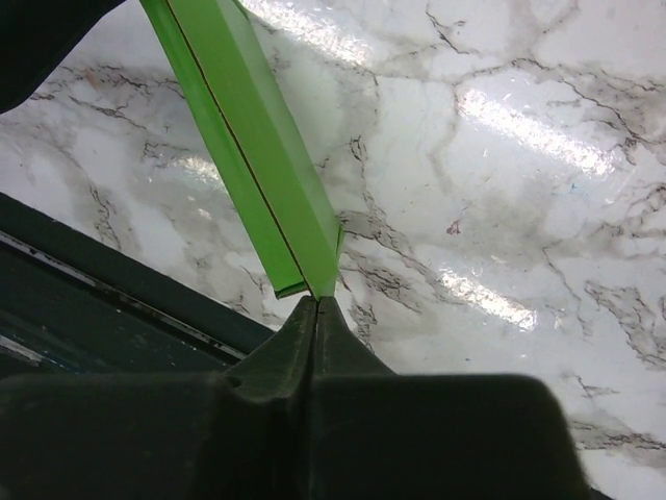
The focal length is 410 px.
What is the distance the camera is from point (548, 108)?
0.204 meters

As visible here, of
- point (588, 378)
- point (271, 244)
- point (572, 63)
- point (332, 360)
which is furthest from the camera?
point (588, 378)

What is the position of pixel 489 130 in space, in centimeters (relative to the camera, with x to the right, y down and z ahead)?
(8.0, -6.3, 21.1)

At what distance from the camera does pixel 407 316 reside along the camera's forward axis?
0.803ft

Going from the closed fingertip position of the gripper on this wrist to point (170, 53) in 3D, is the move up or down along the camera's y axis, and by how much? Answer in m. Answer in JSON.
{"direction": "up", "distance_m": 0.087}

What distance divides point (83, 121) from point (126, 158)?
1.27 inches

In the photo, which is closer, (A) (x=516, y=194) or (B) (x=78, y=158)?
(A) (x=516, y=194)

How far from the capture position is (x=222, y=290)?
0.256 m

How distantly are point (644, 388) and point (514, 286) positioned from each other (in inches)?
3.99

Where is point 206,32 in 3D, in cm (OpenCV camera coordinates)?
(-4.1, -6.9, 12.8)

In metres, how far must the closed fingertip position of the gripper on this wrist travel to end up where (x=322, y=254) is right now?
0.020

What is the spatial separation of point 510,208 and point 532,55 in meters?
0.076

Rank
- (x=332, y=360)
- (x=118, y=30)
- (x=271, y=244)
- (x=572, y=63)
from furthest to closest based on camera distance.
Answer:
(x=118, y=30) → (x=572, y=63) → (x=271, y=244) → (x=332, y=360)

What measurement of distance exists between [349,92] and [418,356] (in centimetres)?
15.9

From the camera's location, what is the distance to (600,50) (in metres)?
0.194

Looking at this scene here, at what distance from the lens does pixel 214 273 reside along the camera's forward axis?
25.3cm

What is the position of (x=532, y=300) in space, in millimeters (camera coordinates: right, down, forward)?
(113, 28, 233)

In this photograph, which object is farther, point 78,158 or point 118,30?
point 78,158

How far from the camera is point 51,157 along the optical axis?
245 mm

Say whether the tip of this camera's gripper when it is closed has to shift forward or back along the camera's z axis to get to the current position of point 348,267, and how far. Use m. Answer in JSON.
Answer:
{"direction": "forward", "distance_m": 0.092}

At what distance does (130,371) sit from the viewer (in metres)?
0.282

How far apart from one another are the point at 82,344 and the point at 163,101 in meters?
0.177

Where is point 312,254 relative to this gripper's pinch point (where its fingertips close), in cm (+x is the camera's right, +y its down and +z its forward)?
(-0.3, -1.9, 0.5)

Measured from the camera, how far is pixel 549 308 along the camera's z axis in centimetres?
23.3

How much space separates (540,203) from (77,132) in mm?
267

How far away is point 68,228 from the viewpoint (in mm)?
259

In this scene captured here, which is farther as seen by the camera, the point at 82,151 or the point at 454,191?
the point at 82,151
